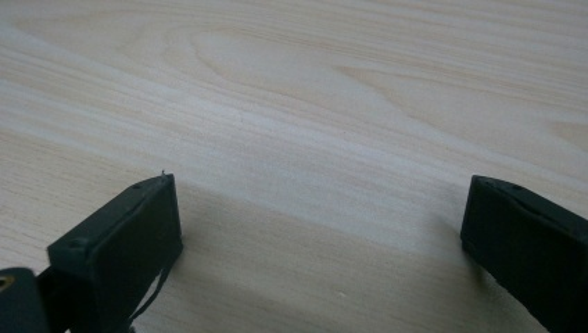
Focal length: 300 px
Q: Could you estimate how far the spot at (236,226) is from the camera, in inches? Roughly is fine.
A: 4 inches
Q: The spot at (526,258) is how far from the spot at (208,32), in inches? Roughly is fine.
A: 6 inches
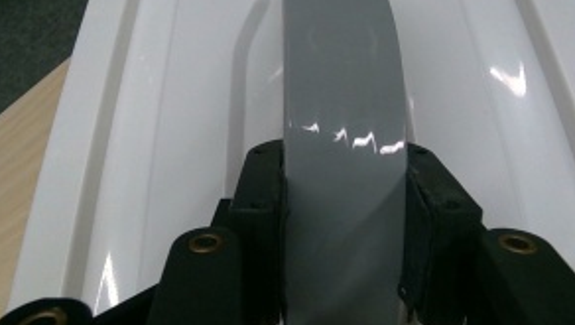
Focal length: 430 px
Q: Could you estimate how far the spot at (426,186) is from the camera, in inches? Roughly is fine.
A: 3 inches
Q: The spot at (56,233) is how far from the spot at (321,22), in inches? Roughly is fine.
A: 4 inches
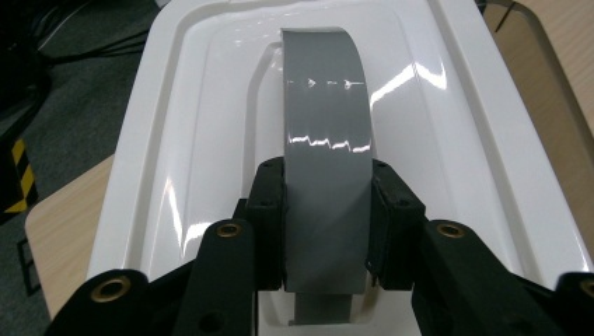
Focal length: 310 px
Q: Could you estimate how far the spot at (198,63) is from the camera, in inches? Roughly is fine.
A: 8 inches
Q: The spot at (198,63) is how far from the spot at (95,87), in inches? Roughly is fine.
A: 57 inches
